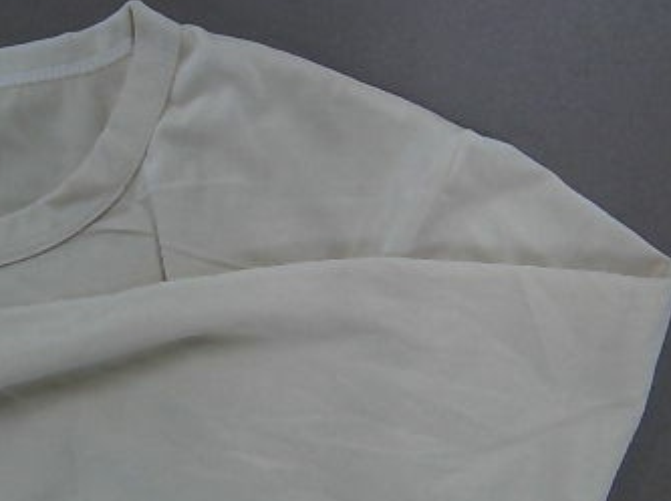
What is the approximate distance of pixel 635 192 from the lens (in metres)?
0.34

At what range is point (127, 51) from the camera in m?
0.36

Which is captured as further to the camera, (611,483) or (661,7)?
(661,7)

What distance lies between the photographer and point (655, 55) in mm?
350

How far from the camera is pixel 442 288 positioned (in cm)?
33.5

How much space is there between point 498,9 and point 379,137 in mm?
66

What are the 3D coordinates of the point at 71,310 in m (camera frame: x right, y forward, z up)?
(-0.097, 0.342, -0.022)

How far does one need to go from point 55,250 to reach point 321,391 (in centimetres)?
11.3

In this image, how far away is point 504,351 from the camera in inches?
13.08

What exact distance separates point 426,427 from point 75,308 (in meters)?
0.14

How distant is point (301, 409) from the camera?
0.33 m

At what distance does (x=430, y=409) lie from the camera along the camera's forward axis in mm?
331

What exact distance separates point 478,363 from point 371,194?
0.240 ft

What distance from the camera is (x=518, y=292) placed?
1.094 feet

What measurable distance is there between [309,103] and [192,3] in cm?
5.9

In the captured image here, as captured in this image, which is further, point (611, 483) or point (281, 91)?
point (281, 91)

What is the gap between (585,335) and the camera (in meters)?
0.33

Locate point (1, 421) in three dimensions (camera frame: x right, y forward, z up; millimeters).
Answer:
(-123, 338, -63)

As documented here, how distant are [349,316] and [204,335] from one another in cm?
5.4

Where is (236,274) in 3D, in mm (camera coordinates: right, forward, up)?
(-36, 339, -9)
